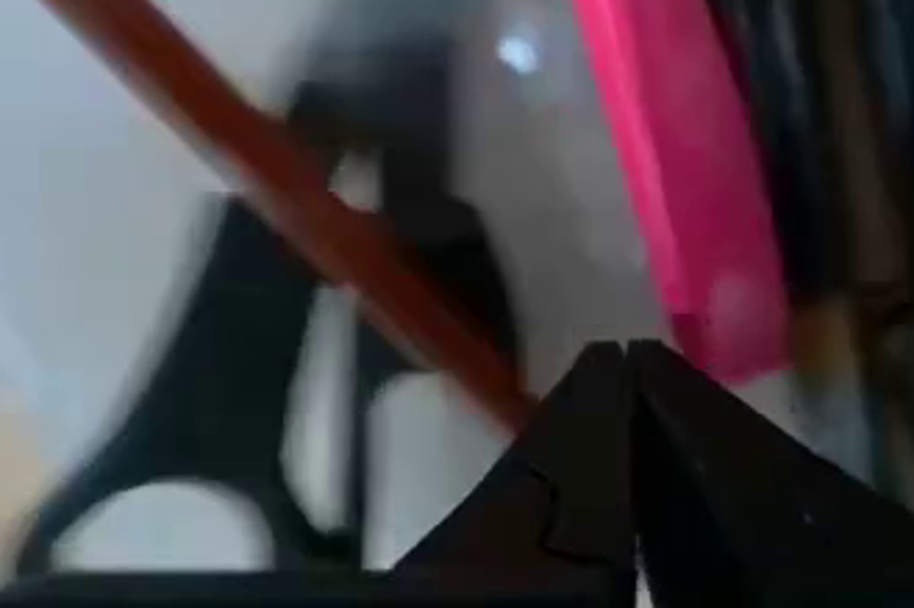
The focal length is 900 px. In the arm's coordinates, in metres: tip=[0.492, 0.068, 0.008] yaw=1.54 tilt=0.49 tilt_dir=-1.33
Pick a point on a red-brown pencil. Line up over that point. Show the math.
Red-brown pencil: pixel (470, 348)
Spot straight below the gripper: (655, 318)
Error right in the image ≈ -0.026 m
Error up in the image ≈ -0.010 m
Image right, in the arm's axes = (cos(yaw), sin(yaw)) = (cos(1.54), sin(1.54)) = (0.031, 1.000)
Image up, in the arm's axes = (-sin(yaw), cos(yaw)) = (-1.000, 0.031)
Move = error right · image right + error up · image up = -0.026 · (0.031, 1.000) + (-0.010) · (-1.000, 0.031) = (0.009, -0.026) m
Goal = tip + move = (0.492, 0.068) + (0.009, -0.026) = (0.501, 0.042) m
Distance to move = √(0.009² + (-0.026)²) = 0.028 m
Already lined up (within 0.02 m)? 0.028 ≥ 0.02, so no
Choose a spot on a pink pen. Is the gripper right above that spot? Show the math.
Pink pen: pixel (643, 34)
Spot straight below the gripper: (655, 318)
Error right in the image ≈ -0.001 m
Error up in the image ≈ 0.040 m
Image right, in the arm's axes = (cos(yaw), sin(yaw)) = (cos(1.54), sin(1.54)) = (0.031, 1.000)
Image up, in the arm's axes = (-sin(yaw), cos(yaw)) = (-1.000, 0.031)
Move = error right · image right + error up · image up = -0.001 · (0.031, 1.000) + 0.040 · (-1.000, 0.031) = (-0.040, 0.000) m
Goal = tip + move = (0.492, 0.068) + (-0.040, 0.000) = (0.452, 0.068) m
Distance to move = √((-0.040)² + 0.000²) = 0.040 m
Lined up (within 0.02 m)? 0.040 ≥ 0.02, so no
